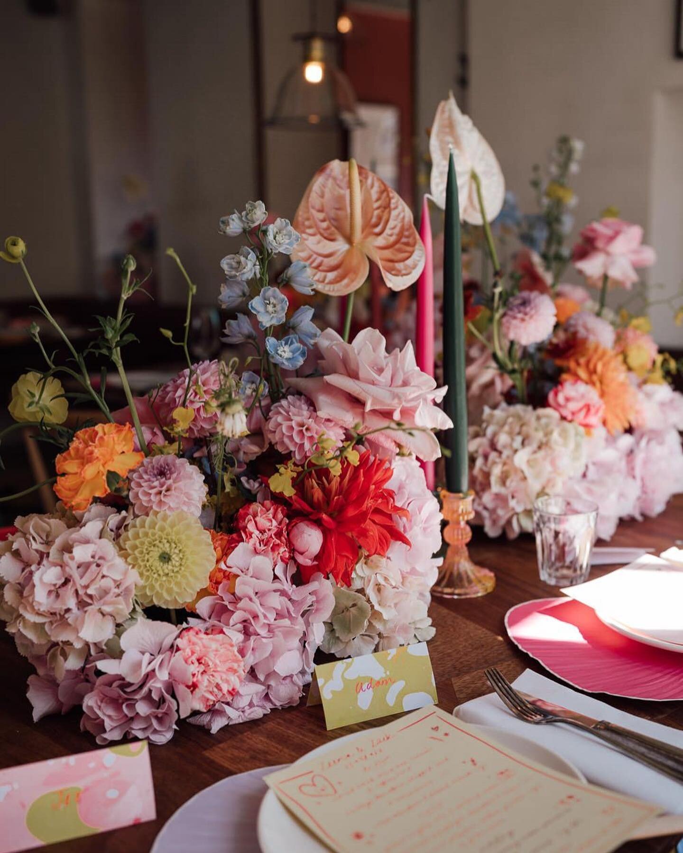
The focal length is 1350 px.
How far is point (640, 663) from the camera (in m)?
1.018
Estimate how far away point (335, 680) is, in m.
0.948
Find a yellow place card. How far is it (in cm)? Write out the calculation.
Pixel: (375, 685)
Edges: (308, 700), (431, 671)
Span in the image = √((431 − 308)² + (700 − 671)²) = 126 px
Actual span ≈ 9.0 cm
Depth = focal length × actual span / span in the image = 1350 × 9.0 / 126 = 96.4 cm
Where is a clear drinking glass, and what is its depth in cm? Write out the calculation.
Pixel: (564, 538)
Edges: (563, 585), (564, 497)
Span in the image = √((564 − 563)² + (585 − 497)²) = 88 px
Actual span ≈ 7.6 cm
Depth = focal length × actual span / span in the image = 1350 × 7.6 / 88 = 116.6 cm
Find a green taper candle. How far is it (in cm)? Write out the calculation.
Pixel: (453, 340)
Edges: (451, 153), (458, 491)
Span in the image = √((458 − 451)² + (491 − 153)²) = 338 px
Actual span ≈ 28.3 cm
Depth = focal length × actual span / span in the image = 1350 × 28.3 / 338 = 113.0 cm
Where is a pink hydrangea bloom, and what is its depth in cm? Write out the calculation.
Pixel: (268, 633)
Edges: (254, 718), (278, 563)
Span in the image = √((278 − 254)² + (718 − 563)²) = 157 px
Actual span ≈ 11.2 cm
Depth = focal length × actual span / span in the image = 1350 × 11.2 / 157 = 96.3 cm
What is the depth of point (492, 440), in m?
1.282
